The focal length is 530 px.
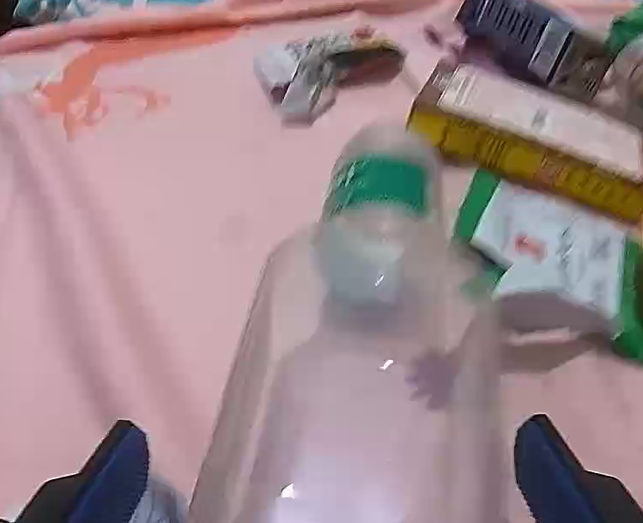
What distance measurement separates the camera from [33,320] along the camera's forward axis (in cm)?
18.3

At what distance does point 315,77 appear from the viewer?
291 mm

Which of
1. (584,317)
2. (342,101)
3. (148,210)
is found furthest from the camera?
(342,101)

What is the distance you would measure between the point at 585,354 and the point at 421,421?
0.238 feet

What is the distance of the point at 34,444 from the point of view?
149 mm

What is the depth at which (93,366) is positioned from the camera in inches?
6.69

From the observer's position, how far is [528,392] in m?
0.166

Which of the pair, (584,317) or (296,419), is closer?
(296,419)

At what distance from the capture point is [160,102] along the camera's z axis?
0.298 m

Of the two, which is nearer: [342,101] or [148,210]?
[148,210]

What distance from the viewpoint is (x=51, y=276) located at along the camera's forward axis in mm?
198

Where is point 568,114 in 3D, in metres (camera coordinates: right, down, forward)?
(0.126, -0.077, 0.243)

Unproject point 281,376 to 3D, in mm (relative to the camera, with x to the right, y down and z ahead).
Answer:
(-13, 37, 165)

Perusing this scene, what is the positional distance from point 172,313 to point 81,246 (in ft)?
0.197

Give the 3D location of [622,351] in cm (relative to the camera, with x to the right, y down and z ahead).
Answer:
(11.5, 3.3, 17.6)

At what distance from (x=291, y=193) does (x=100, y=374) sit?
0.115 meters

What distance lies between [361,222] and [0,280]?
0.158 meters

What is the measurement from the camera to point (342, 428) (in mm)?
152

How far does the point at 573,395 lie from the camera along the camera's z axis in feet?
0.540

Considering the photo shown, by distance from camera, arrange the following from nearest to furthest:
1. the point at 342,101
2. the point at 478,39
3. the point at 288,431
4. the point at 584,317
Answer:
the point at 288,431 < the point at 584,317 < the point at 342,101 < the point at 478,39

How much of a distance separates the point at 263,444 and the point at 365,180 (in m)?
0.087

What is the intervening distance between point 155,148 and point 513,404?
21.0 cm

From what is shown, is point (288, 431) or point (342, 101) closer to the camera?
point (288, 431)
